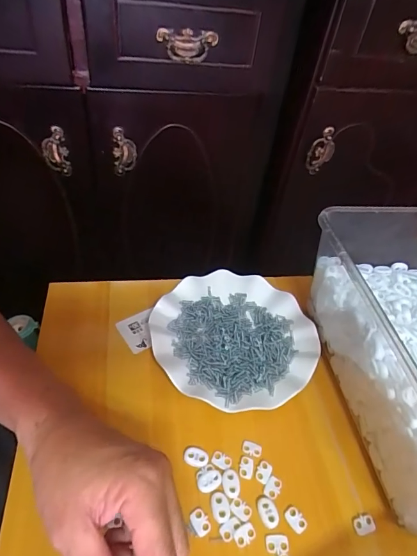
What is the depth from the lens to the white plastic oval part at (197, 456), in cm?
33.8
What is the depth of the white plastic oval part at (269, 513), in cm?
31.3
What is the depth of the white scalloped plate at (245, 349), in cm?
42.5
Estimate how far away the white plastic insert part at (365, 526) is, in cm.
31.7
